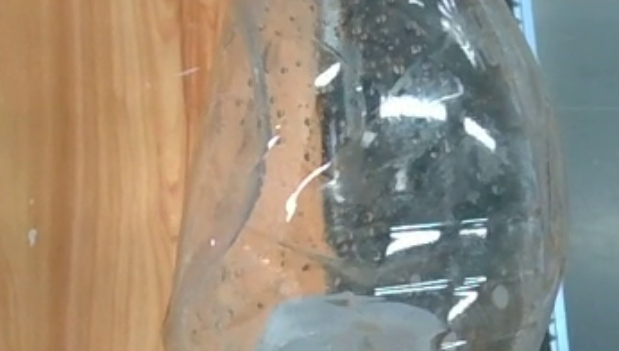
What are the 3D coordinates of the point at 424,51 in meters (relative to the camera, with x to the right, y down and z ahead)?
(0.012, -0.013, 0.084)

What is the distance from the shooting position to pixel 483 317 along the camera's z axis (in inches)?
3.34

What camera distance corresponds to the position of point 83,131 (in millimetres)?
372

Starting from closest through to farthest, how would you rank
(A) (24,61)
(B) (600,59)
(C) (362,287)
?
(C) (362,287) < (A) (24,61) < (B) (600,59)

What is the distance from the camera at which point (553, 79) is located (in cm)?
45.4

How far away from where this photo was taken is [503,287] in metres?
0.09

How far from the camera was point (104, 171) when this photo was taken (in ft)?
1.21

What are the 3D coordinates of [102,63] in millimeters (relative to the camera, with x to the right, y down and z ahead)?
(-98, -52, 384)

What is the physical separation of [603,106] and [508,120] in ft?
1.32

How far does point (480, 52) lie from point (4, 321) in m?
0.30

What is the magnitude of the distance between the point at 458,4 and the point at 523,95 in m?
0.01

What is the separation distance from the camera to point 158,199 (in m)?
0.37

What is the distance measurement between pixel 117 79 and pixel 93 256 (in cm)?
8.7

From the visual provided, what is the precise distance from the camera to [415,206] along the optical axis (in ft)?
0.27

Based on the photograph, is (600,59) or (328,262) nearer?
(328,262)

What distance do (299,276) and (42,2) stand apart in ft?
1.12

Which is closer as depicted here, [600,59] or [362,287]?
[362,287]

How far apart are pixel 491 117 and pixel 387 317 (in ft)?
0.08

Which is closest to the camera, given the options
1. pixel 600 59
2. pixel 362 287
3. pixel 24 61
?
pixel 362 287

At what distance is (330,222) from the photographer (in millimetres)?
80

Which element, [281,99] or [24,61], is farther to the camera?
[24,61]

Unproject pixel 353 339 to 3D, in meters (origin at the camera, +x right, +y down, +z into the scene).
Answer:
(0.005, 0.017, 0.080)

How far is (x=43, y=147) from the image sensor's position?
1.197 ft
